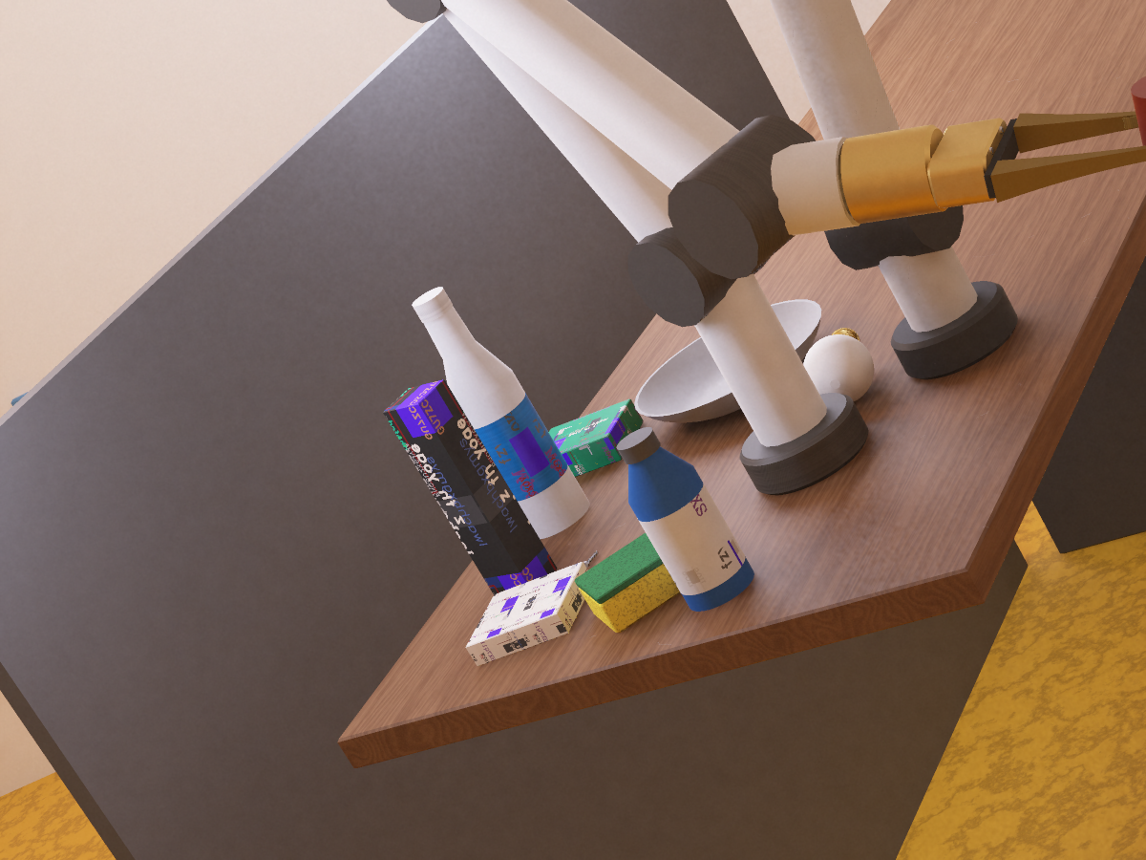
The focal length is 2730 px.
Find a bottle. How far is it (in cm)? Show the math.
Pixel: (683, 524)
Opposite edges: (631, 434), (728, 600)
Span in pixels = √((728 − 631)² + (600 − 434)²) = 192 px
Real span ≈ 14.5 cm
Depth = focal length × real span / span in pixels = 2730 × 14.5 / 192 = 206.2 cm
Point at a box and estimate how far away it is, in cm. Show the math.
Pixel: (468, 486)
Opposite edges: (409, 388), (525, 582)
Span in pixels = √((525 − 409)² + (582 − 388)²) = 226 px
Real span ≈ 18.6 cm
Depth = focal length × real span / span in pixels = 2730 × 18.6 / 226 = 224.7 cm
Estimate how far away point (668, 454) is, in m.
2.02
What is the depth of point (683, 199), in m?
1.81
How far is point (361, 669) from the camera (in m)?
2.65
